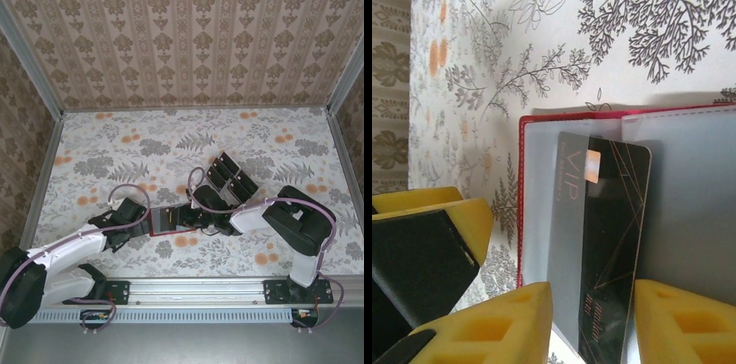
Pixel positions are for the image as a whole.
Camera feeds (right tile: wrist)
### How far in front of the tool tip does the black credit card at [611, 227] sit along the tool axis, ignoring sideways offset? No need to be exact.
Approx. 2cm.

